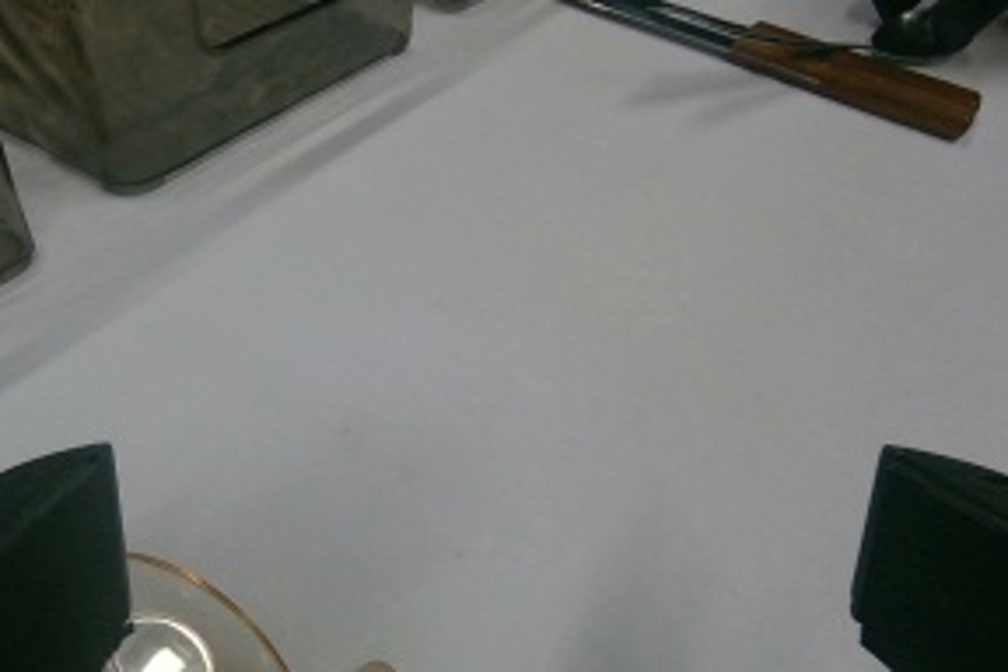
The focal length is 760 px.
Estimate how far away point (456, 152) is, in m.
0.260
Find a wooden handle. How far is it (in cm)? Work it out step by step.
Location: (866, 82)
Endpoints: (741, 42), (970, 118)
Size in the image = √((970 − 741)² + (118 − 42)²) = 241 px
Real size ≈ 9.4 cm
Distance = focal length × real size ÷ size in the image = 760 × 9.4 ÷ 241 = 29.6 cm
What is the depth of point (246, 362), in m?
0.188
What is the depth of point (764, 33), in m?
0.330
